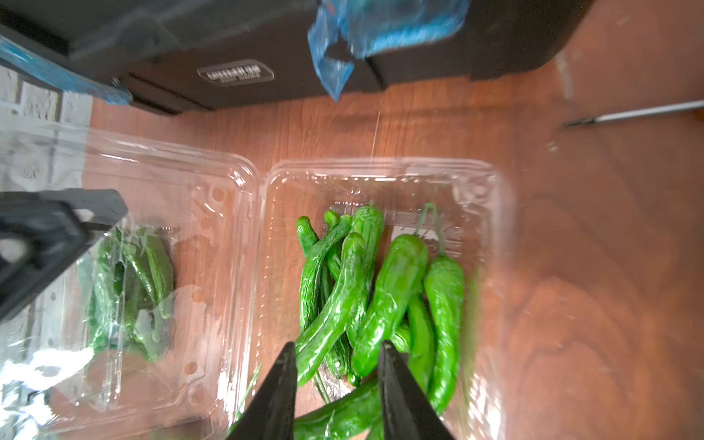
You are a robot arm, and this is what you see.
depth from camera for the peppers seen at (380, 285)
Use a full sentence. From the lens, the peppers seen at (380, 285) is about 13.4 cm away.
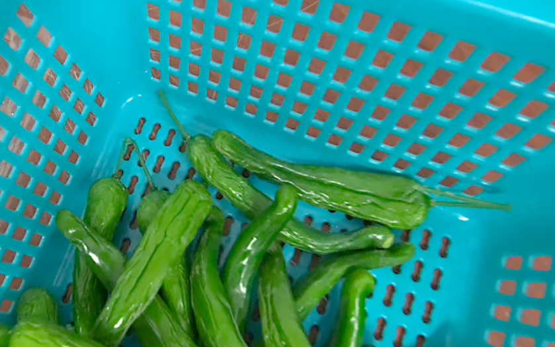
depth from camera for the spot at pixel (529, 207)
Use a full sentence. From the lens, the spot at pixel (529, 207) is about 21.6 cm away.
